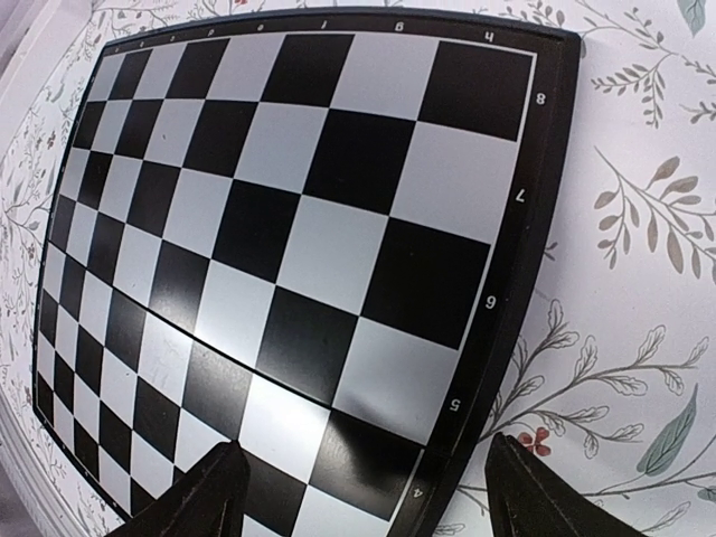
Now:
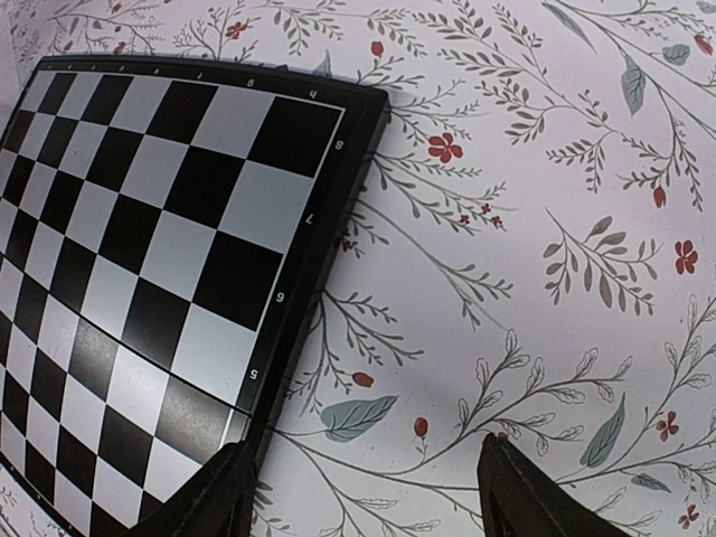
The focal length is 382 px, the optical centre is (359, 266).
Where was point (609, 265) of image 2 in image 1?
[678, 219]
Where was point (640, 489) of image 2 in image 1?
[707, 504]
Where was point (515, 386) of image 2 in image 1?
[559, 371]
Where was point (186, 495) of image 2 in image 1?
on the gripper
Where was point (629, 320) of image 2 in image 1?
[705, 290]
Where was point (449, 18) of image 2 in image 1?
out of view
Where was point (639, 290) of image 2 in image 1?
out of view
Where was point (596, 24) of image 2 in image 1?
out of view
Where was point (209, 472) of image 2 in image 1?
on the gripper
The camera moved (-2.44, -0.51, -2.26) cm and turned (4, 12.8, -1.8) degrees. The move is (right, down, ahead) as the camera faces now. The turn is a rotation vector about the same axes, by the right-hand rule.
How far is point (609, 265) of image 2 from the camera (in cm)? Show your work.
Match in image 1: (678, 219)
Lens distortion: too large to triangulate
Estimated depth ≈ 14.0 cm
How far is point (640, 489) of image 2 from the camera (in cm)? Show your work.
Match in image 1: (707, 504)
Lens distortion: too large to triangulate
Estimated depth ≈ 12.3 cm
